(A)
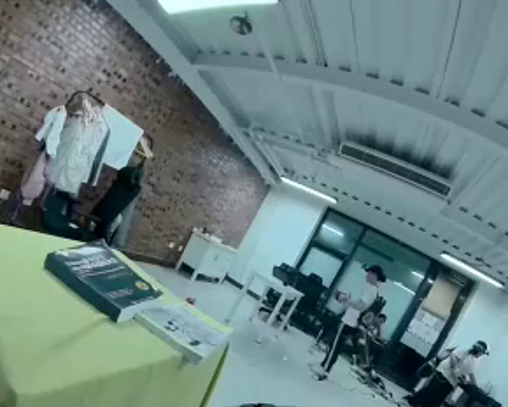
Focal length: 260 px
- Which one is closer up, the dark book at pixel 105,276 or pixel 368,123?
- the dark book at pixel 105,276
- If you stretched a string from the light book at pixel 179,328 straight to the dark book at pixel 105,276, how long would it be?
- 0.22 metres
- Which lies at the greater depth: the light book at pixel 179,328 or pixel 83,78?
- pixel 83,78
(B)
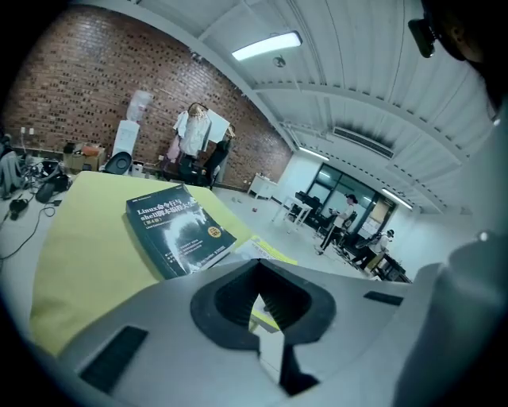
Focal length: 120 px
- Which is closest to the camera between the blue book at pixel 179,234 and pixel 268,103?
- the blue book at pixel 179,234
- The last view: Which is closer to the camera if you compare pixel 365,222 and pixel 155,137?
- pixel 155,137
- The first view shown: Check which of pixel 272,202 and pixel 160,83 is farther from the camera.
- pixel 272,202
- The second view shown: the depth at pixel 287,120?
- 3.42 metres
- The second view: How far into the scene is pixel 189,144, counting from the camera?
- 1.75 metres
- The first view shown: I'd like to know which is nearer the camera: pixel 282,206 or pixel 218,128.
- pixel 218,128
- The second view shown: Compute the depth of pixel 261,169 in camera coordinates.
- 4.28 metres
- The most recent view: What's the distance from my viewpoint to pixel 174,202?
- 0.30 metres
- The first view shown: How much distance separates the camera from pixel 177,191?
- 4.04 metres
